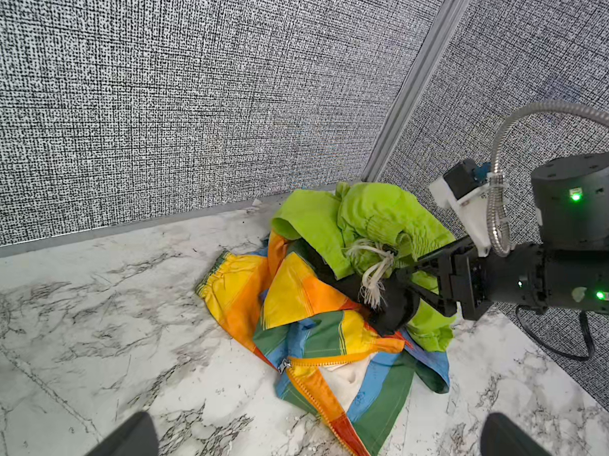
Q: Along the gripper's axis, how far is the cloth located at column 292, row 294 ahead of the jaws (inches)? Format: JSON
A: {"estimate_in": 11.6}
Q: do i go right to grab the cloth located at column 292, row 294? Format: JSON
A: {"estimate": false}
